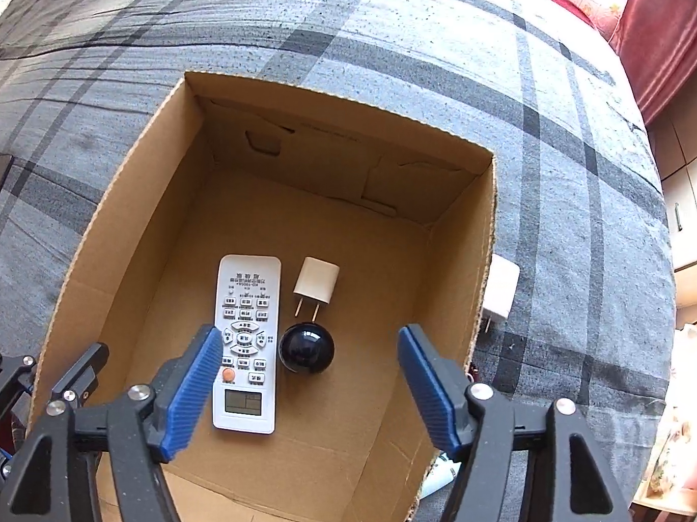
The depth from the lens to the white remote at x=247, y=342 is 21.2 cm.
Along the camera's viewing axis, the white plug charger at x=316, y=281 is 22.3 cm out.
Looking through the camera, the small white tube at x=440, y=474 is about 18.2 cm away.
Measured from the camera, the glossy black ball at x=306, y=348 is 19.8 cm away.
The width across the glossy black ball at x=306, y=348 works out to 3.7 cm.
